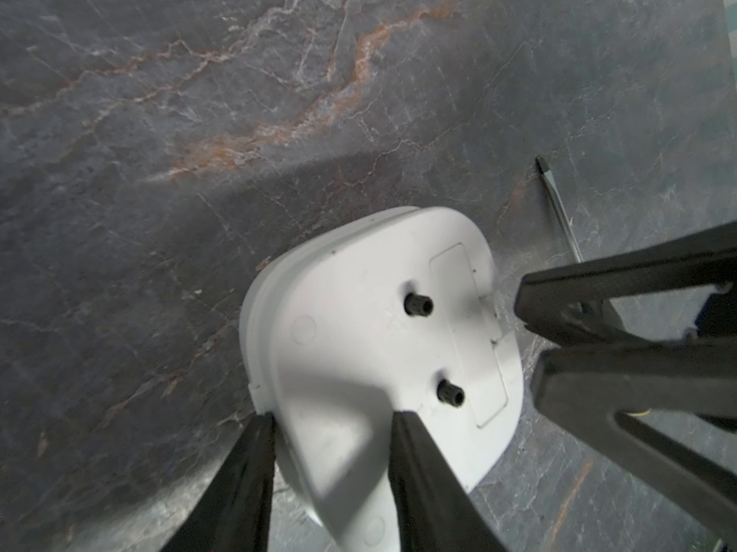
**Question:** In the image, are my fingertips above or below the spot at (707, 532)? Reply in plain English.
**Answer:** The fingertips appear above the spot at (707, 532) in the image.

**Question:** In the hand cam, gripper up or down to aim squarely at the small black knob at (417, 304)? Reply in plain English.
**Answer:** Up.

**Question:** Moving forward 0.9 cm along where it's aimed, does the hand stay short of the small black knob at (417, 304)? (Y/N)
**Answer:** Y.

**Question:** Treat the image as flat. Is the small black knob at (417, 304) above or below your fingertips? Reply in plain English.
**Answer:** The small black knob at (417, 304) appears above the fingertips in the image.

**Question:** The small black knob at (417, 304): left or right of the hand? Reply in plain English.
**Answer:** Pretty sure it's right.

